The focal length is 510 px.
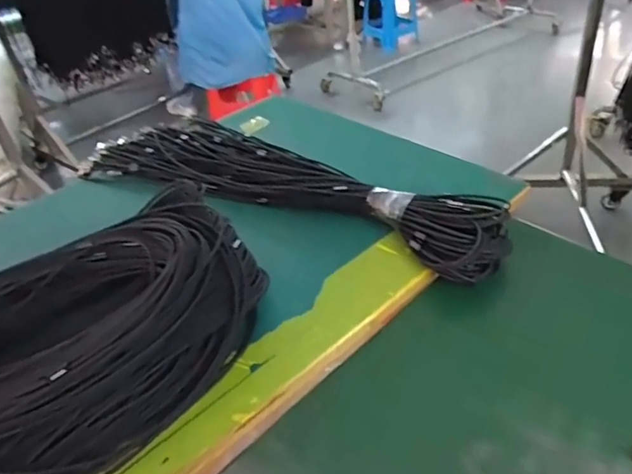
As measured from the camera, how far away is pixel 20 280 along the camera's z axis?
54.9 centimetres

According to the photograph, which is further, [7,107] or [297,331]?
[7,107]

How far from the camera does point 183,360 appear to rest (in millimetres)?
497

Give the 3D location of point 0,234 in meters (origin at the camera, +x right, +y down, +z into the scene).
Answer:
(-0.487, -0.004, 0.796)

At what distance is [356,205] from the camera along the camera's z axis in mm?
690

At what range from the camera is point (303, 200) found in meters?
0.717

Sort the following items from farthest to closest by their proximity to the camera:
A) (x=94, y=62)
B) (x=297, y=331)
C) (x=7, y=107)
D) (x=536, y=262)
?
(x=94, y=62) > (x=7, y=107) > (x=536, y=262) > (x=297, y=331)

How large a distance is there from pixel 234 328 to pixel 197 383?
0.064m

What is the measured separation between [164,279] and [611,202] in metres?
1.803

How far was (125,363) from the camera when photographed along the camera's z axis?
1.493 ft

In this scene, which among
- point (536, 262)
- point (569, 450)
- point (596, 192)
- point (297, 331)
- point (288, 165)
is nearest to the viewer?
point (569, 450)

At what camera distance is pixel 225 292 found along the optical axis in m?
0.526

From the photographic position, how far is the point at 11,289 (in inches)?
21.37

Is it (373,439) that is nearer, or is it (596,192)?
(373,439)

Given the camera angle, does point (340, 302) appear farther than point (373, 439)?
Yes

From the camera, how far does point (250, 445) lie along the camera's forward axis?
47.6cm

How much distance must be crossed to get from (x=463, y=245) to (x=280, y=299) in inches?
8.93

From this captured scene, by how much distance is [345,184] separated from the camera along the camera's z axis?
70.5 centimetres

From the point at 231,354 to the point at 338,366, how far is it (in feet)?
0.371

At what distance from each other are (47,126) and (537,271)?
2375 millimetres

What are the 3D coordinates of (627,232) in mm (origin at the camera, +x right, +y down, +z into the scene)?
(1111, -16, 1770)

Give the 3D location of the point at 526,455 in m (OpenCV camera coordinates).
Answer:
(0.186, 0.193, 0.446)

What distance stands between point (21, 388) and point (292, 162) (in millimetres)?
493
